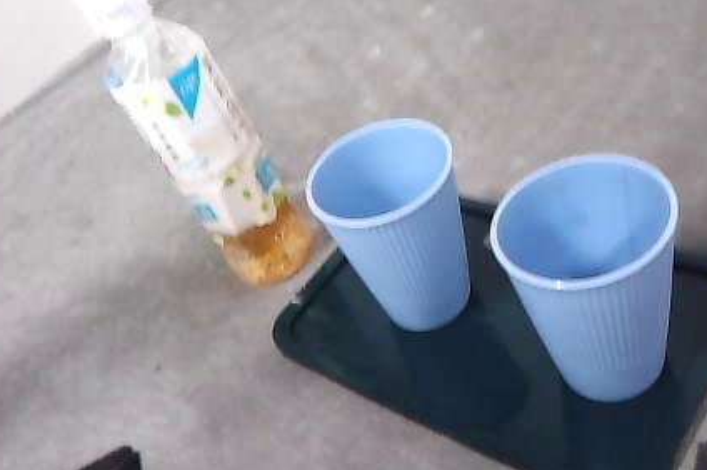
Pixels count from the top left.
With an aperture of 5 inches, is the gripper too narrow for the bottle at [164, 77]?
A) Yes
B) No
B
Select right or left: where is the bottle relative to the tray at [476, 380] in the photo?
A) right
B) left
B
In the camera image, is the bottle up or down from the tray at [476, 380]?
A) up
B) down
A
